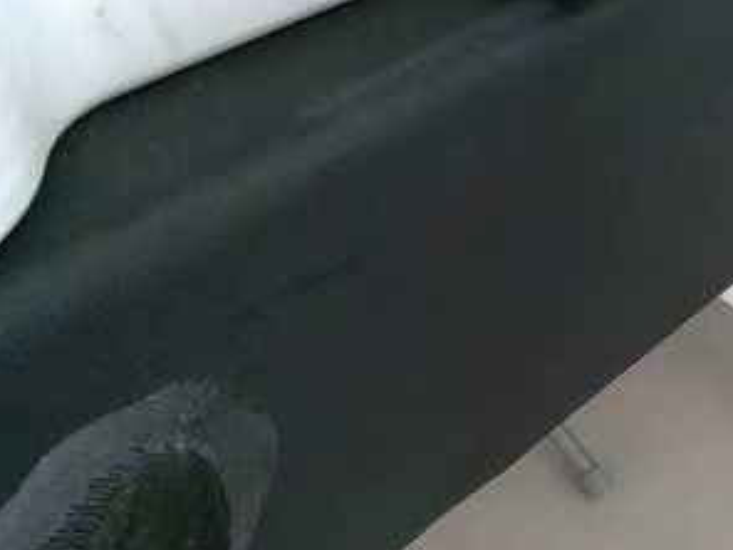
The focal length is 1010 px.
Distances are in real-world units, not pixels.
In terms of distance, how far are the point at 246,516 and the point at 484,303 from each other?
5.80 inches

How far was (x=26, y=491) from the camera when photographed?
0.08 metres

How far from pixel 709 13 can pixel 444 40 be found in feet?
0.23

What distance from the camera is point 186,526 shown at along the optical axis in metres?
0.08

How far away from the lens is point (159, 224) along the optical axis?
6.63 inches

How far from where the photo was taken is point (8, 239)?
0.538ft

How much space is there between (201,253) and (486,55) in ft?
0.22

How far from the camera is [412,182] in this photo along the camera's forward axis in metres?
0.19

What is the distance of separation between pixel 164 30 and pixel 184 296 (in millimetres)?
44

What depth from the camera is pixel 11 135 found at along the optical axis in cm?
15.3

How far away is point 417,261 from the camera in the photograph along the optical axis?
8.18 inches

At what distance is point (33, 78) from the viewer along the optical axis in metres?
0.16

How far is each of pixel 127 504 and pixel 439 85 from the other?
0.425 ft

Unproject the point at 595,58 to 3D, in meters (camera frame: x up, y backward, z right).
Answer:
(0.045, -0.208, 0.048)

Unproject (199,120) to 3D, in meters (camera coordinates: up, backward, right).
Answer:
(0.027, -0.181, -0.028)

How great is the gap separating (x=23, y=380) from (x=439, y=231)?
8.5cm

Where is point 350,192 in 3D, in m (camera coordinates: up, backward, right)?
(0.015, -0.185, -0.002)

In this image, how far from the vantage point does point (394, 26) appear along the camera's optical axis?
0.20 m
